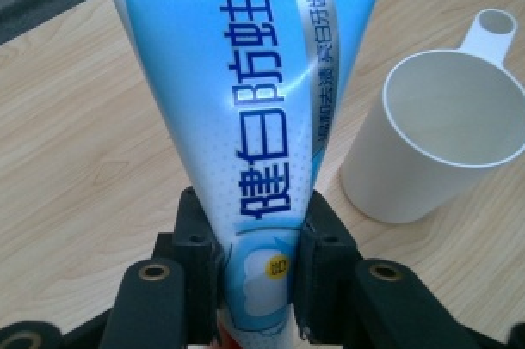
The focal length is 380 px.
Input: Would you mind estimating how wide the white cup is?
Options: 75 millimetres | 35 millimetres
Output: 75 millimetres
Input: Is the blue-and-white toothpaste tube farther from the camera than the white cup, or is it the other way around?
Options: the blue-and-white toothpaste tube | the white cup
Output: the white cup
